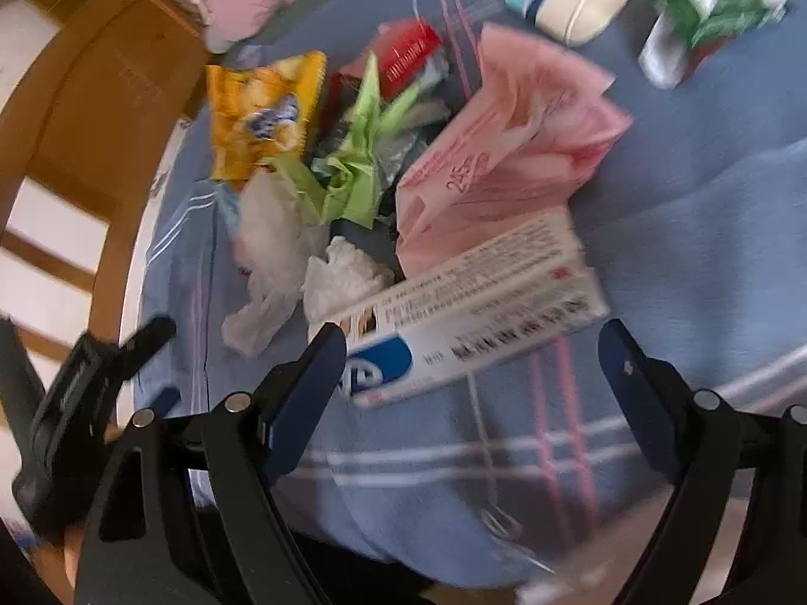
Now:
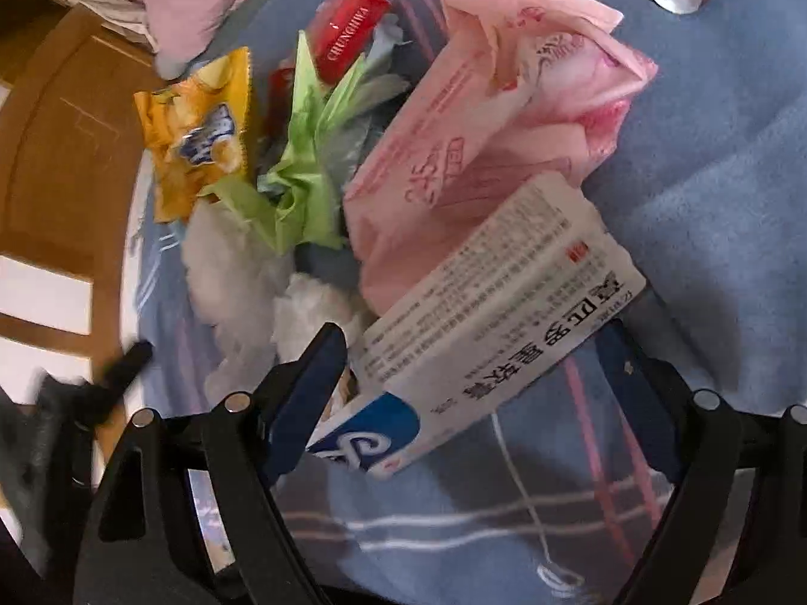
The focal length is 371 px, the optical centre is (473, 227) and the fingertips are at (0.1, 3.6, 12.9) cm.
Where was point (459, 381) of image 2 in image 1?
[451, 341]
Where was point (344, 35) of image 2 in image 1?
[402, 61]
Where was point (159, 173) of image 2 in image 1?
[222, 138]
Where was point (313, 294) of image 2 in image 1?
[347, 256]
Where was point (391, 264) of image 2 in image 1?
[422, 240]
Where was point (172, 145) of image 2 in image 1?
[242, 118]
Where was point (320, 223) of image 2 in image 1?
[361, 204]
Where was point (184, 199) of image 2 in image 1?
[242, 165]
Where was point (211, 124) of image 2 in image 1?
[278, 108]
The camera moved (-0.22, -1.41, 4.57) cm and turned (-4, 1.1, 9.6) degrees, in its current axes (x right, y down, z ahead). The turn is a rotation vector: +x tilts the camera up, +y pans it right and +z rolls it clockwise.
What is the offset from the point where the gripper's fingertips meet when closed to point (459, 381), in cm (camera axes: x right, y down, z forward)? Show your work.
Same point in image 1: (451, 341)
Lens distortion: too large to triangulate
Depth ~ 10.3 cm
Right of the camera ~ -0.4 cm
Down from the camera ~ 4.6 cm
From the fingertips = (right, down, depth) - fingertips = (-0.4, 4.6, 10.3) - (0.1, 3.6, 12.9) = (-0.5, 1.0, -2.6) cm
Is that point where the fingertips would close? maybe
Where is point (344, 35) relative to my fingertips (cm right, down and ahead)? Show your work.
Same point in image 1: (402, 61)
Lens distortion: too large to triangulate
Depth ~ 16.4 cm
Right of the camera ~ -6.7 cm
Down from the camera ~ -9.9 cm
From the fingertips = (right, down, depth) - fingertips = (-6.7, -9.9, 16.4) - (0.1, 3.6, 12.9) = (-6.8, -13.5, 3.5) cm
Is that point where the fingertips would close? no
